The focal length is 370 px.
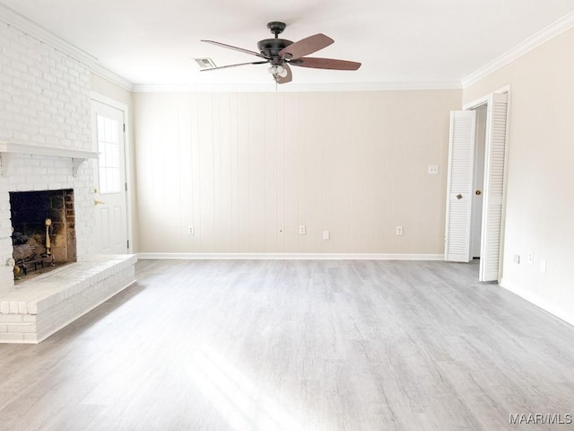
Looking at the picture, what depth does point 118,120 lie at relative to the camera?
5105 mm

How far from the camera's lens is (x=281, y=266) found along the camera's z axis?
5.17 meters

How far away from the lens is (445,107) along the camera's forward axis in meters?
5.42

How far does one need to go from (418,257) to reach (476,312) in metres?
2.20

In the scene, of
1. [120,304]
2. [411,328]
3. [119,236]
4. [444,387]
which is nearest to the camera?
[444,387]

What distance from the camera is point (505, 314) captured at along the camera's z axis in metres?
3.33

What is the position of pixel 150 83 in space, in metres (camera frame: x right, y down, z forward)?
(-1.97, -1.90, 5.41)

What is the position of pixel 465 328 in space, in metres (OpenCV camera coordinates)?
(1.44, 0.91, 3.03)

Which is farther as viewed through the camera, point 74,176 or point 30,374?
point 74,176

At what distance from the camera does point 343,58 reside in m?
4.26

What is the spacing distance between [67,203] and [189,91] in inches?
96.3

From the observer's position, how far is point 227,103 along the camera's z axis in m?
5.47

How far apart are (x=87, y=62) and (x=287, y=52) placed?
2624 millimetres

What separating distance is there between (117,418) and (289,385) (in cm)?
92

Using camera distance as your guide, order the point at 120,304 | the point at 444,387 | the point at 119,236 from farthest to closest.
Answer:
the point at 119,236
the point at 120,304
the point at 444,387

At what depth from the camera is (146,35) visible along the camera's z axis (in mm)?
3498

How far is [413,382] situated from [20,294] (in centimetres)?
287

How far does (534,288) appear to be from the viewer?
361 centimetres

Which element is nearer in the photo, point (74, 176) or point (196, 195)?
point (74, 176)

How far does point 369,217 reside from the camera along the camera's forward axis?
5.56 metres

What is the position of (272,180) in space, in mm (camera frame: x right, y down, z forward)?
(-219, -525, 5555)

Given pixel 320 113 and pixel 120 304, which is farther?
pixel 320 113

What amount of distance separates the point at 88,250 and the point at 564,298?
4705 mm
